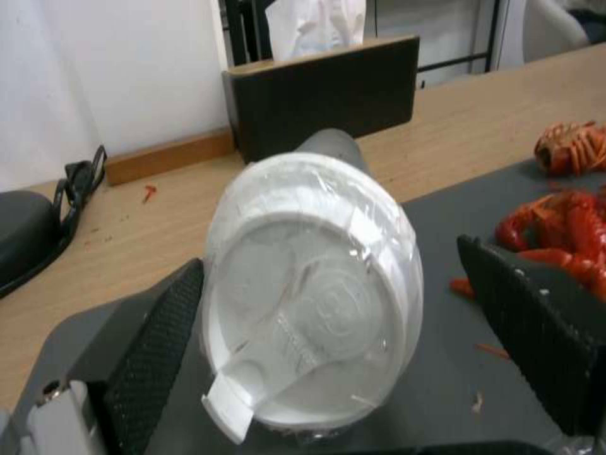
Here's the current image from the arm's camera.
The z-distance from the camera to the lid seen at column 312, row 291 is 10.4 cm.
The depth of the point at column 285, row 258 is 10.5 cm.
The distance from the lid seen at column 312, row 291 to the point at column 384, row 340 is 2.8 cm.
